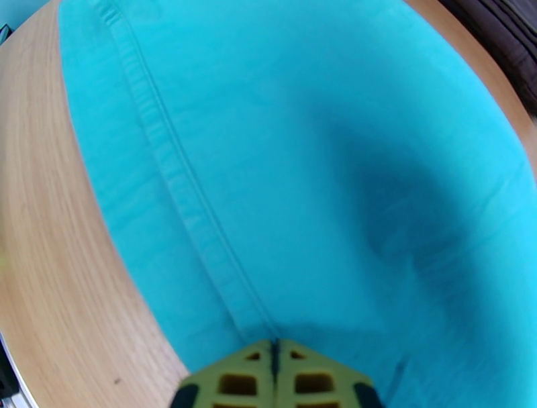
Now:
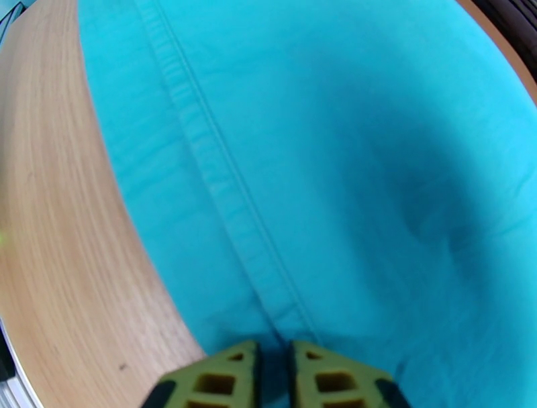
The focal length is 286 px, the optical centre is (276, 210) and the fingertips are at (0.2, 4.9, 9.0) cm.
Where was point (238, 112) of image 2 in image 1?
[208, 149]
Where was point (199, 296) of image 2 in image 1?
[180, 318]
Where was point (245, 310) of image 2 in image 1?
[220, 329]
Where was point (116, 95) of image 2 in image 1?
[98, 132]
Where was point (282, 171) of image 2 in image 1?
[249, 203]
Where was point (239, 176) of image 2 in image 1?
[211, 210]
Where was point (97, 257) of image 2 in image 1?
[89, 283]
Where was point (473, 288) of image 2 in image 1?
[443, 299]
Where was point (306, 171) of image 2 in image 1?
[271, 201]
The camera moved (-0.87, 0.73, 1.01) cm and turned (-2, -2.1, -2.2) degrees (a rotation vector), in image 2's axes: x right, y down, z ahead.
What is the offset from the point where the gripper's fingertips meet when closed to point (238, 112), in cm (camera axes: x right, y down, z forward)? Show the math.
Match in image 1: (208, 149)
Lens distortion: small, but the shift is too small to rely on once the turn is undone
Depth: about 10.6 cm
Right of the camera: about -1.5 cm
Down from the camera: about -3.8 cm
From the fingertips = (right, down, depth) - fingertips = (-1.5, -3.8, 10.6) - (0.2, 4.9, 9.0) = (-1.7, -8.7, 1.6) cm
Between the fingers? no
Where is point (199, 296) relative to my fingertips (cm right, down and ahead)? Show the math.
Match in image 1: (180, 318)
Lens distortion: too large to triangulate
Depth: about 9.5 cm
Right of the camera: about -2.8 cm
Down from the camera: about 3.1 cm
From the fingertips = (right, down, depth) - fingertips = (-2.8, 3.1, 9.5) - (0.2, 4.9, 9.0) = (-3.0, -1.8, 0.5) cm
Between the fingers? maybe
